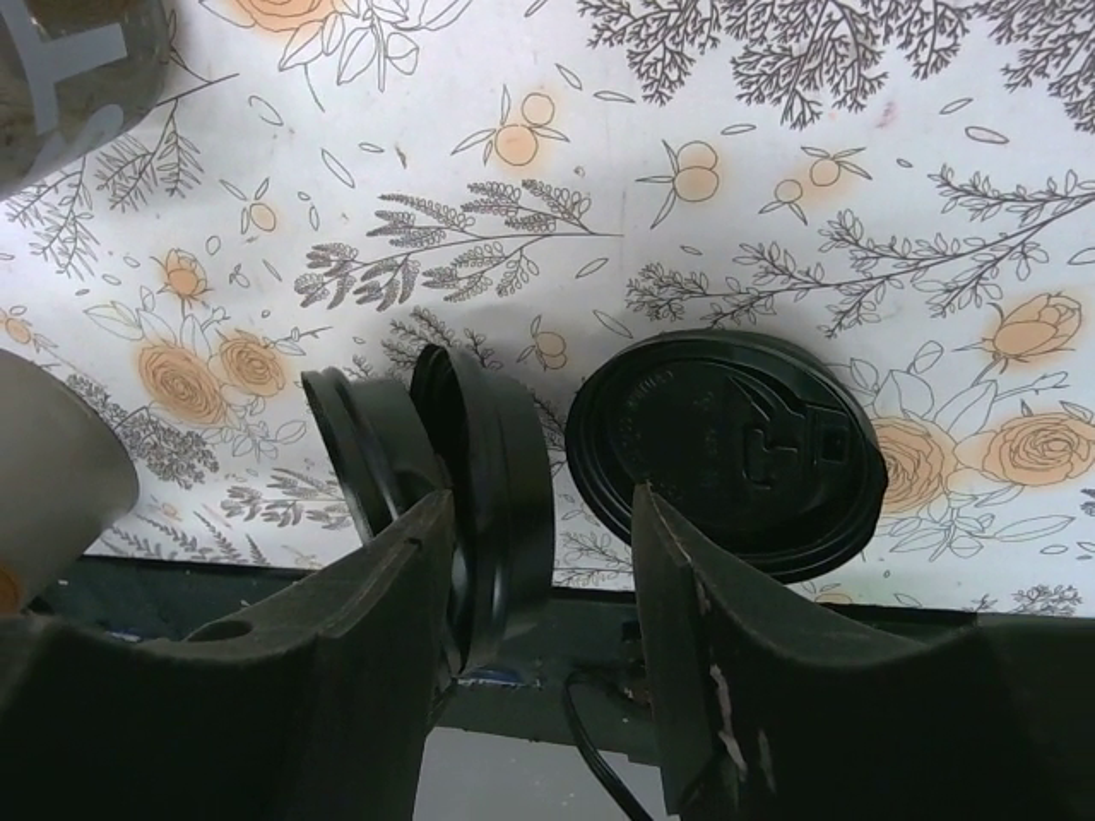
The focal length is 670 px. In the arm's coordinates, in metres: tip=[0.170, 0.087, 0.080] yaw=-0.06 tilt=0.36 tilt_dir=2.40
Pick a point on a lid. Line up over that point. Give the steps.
Lid: pixel (731, 419)
Spot straight below the gripper: (601, 367)
Error right in the image ≈ 0.039 m
Error up in the image ≈ -0.015 m
Image right, in the arm's axes = (cos(yaw), sin(yaw)) = (cos(-0.06), sin(-0.06)) = (0.998, -0.060)
Image up, in the arm's axes = (-sin(yaw), cos(yaw)) = (0.060, 0.998)
Move = error right × image right + error up × image up = 0.039 × (0.998, -0.060) + (-0.015) × (0.060, 0.998) = (0.038, -0.017) m
Target = tip + move = (0.170, 0.087) + (0.038, -0.017) = (0.208, 0.070) m
Length of the move = √(0.038² + (-0.017)²) = 0.042 m
Lined up before the move (within 0.02 m)? 0.042 ≥ 0.02, so no
